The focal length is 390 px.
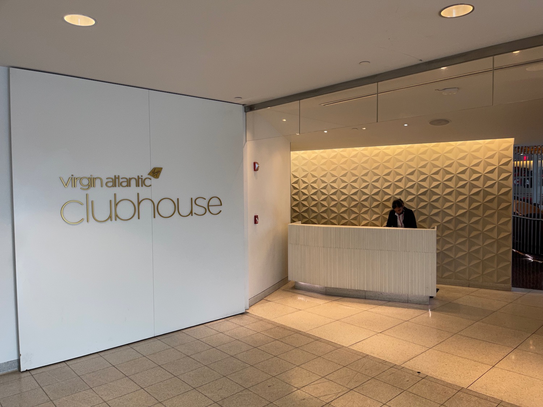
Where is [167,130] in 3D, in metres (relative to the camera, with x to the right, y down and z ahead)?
(-1.41, -1.00, 5.37)

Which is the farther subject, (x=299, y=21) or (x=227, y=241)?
(x=227, y=241)

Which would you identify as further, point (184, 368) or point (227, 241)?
point (227, 241)

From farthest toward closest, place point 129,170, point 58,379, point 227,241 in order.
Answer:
point 227,241, point 129,170, point 58,379

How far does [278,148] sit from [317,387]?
466cm

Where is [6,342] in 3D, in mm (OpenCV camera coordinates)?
(-2889, 1516, 4297)

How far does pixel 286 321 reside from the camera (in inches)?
227

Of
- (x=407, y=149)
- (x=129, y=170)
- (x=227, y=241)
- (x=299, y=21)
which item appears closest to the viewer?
(x=299, y=21)

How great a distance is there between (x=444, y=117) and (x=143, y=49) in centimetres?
426

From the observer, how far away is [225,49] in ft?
12.4

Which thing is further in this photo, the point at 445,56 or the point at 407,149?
the point at 407,149

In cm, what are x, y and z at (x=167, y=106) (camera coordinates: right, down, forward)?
(-142, -132, 535)

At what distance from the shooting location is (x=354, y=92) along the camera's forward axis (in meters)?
4.96

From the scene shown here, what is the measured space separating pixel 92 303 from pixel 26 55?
2811 millimetres

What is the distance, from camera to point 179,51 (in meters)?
3.79

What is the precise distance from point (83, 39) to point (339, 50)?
237 cm

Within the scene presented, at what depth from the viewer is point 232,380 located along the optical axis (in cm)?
398

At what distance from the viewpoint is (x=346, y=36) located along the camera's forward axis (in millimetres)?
3504

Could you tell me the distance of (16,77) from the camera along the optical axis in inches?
167

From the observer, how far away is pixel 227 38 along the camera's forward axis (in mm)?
3496

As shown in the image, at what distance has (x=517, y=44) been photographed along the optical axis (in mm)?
3693

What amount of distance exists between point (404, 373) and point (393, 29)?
333 cm

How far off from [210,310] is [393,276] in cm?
306
